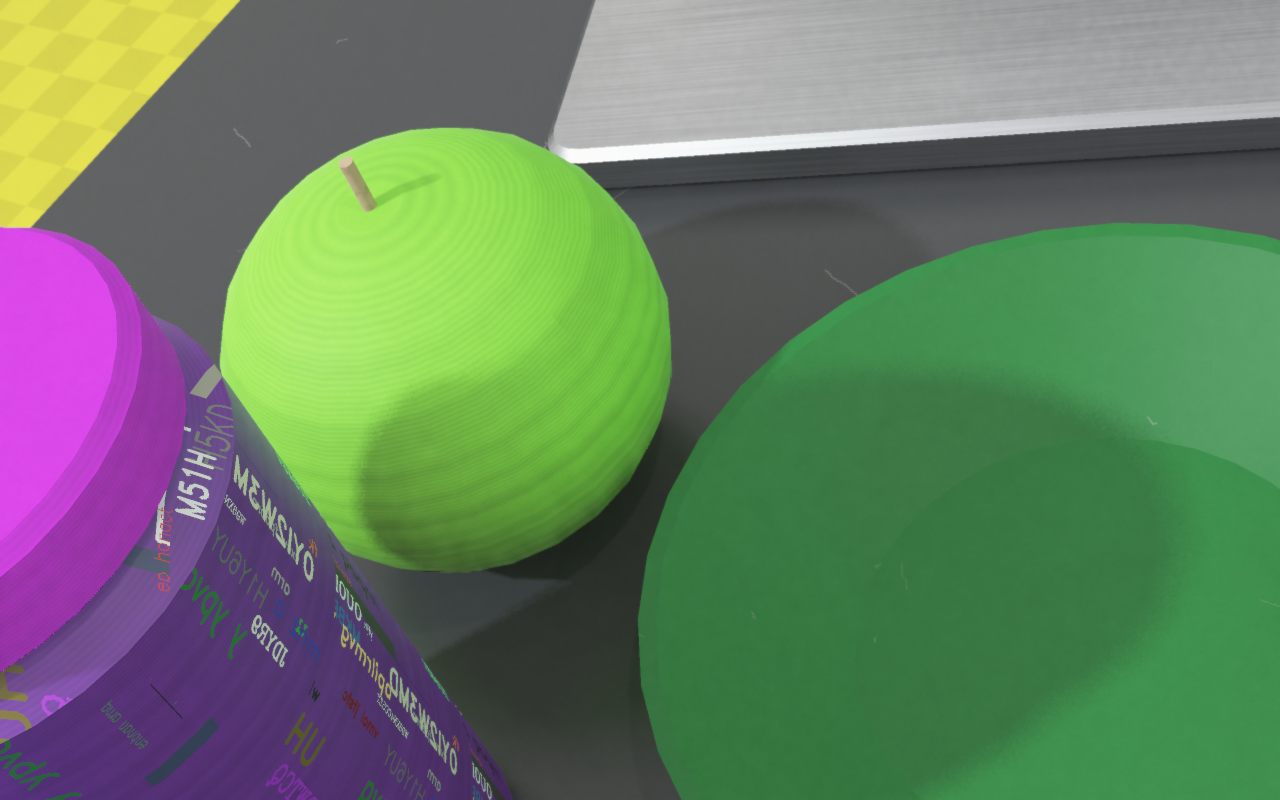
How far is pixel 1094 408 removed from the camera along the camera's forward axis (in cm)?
31.7

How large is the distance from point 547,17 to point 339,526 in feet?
0.59

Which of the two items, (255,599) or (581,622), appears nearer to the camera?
(255,599)

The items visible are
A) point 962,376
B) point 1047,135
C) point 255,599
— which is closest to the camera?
point 255,599

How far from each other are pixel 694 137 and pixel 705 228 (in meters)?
0.02

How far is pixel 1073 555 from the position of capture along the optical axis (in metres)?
0.30

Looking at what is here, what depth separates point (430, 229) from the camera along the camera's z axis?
0.29 m

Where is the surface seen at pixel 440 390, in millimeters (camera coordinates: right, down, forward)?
(-32, -2, 289)

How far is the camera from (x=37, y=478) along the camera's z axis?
19.6 centimetres

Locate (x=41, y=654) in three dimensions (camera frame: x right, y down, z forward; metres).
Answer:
(-0.066, 0.028, 0.201)

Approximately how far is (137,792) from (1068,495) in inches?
6.54

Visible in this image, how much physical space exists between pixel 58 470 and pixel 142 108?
0.29 metres

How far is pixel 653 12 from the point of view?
1.360 ft

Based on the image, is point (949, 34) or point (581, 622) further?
point (949, 34)

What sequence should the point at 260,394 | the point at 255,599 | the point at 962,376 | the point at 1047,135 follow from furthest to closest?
1. the point at 1047,135
2. the point at 962,376
3. the point at 260,394
4. the point at 255,599

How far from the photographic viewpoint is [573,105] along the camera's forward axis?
402 millimetres

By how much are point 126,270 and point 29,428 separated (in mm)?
237

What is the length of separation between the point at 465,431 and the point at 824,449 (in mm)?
66

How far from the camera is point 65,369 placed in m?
0.21

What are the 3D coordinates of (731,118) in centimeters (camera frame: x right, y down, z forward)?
(1.9, -5.9, 38.4)

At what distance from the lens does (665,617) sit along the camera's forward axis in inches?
11.59

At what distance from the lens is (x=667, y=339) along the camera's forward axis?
1.047 feet
